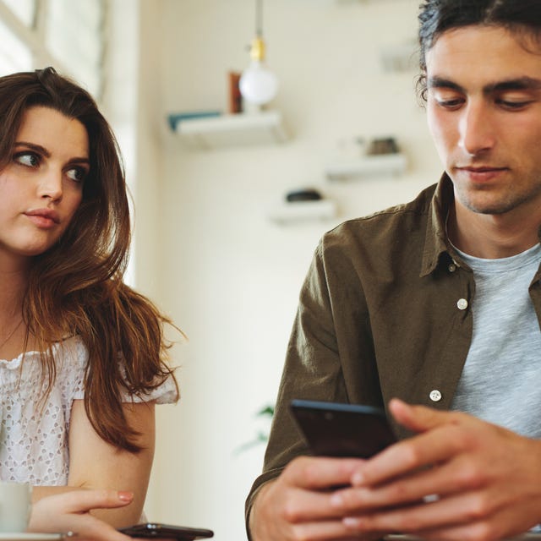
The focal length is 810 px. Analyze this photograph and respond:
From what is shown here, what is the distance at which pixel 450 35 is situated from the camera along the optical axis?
1.31 m

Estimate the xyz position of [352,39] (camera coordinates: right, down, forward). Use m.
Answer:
(0.42, -1.20, 4.22)

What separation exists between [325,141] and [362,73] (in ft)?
1.30

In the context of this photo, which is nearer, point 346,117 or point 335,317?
point 335,317

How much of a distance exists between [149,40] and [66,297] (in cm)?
289

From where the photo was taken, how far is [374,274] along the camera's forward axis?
58.4 inches

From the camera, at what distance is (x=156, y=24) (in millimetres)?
4473

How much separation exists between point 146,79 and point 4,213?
2.75 m

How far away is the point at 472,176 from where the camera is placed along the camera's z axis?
4.18 feet

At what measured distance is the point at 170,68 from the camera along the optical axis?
4.49 meters

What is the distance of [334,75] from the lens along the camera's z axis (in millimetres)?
4215

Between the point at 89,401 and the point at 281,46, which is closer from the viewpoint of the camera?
the point at 89,401

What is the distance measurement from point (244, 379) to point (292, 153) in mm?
1193

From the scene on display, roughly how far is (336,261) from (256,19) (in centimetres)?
319

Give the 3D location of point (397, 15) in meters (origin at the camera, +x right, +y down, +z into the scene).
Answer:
(0.65, -1.31, 4.17)

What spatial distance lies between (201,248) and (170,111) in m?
0.81

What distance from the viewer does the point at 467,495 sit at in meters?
0.81

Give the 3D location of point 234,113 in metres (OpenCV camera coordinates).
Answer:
(-0.19, -0.81, 4.18)

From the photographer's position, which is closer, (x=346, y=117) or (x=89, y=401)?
(x=89, y=401)

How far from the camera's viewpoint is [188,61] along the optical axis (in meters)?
4.48

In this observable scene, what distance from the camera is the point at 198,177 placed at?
4340 millimetres
